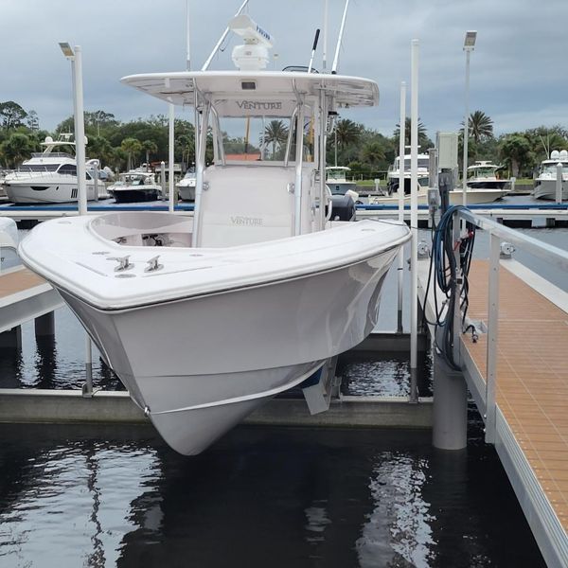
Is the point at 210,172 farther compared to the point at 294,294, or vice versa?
the point at 210,172

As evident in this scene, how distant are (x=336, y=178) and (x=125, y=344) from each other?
3734 cm

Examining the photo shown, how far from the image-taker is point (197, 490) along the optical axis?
6.91m

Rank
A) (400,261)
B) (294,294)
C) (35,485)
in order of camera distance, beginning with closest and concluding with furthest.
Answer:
(294,294) < (35,485) < (400,261)

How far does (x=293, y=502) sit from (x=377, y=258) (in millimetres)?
2015

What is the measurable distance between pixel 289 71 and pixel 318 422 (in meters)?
3.23

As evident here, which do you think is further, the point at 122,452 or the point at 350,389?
the point at 350,389

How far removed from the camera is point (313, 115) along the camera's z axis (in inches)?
315

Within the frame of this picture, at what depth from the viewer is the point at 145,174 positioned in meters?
48.4

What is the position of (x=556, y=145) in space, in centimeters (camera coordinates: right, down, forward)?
(2078, -1059, 6550)

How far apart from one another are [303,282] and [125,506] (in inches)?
95.8

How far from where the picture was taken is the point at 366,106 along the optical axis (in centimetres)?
894

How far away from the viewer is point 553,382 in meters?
4.93

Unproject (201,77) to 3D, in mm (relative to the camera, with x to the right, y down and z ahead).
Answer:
(-722, -1802, 7473)

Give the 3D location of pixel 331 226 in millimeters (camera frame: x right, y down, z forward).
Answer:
(466, -558, 8359)

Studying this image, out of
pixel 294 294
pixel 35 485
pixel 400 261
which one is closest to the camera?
pixel 294 294

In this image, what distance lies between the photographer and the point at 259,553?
583cm

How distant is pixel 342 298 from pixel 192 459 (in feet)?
7.68

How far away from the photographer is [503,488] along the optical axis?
6.94 metres

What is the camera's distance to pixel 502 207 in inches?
1302

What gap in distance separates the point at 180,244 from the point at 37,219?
22717 mm

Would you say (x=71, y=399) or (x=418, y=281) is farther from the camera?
(x=418, y=281)

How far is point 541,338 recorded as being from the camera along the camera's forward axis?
5.86m
